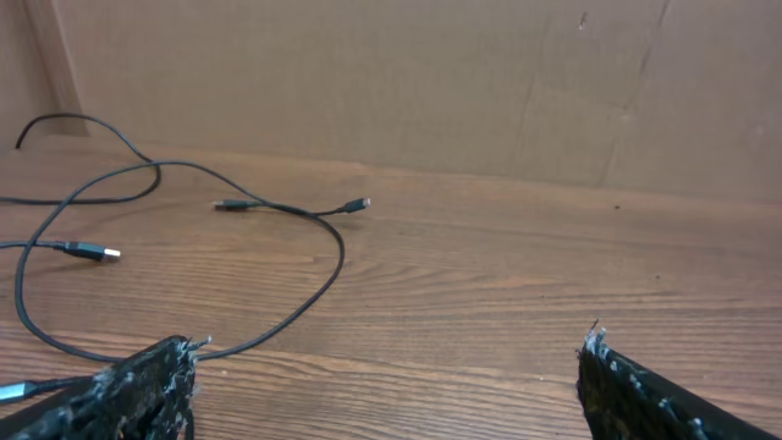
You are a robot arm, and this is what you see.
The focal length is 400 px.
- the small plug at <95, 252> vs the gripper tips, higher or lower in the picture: Higher
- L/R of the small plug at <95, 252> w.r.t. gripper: Left
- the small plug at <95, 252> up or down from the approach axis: Down
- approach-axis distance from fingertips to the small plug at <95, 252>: 9.2 inches
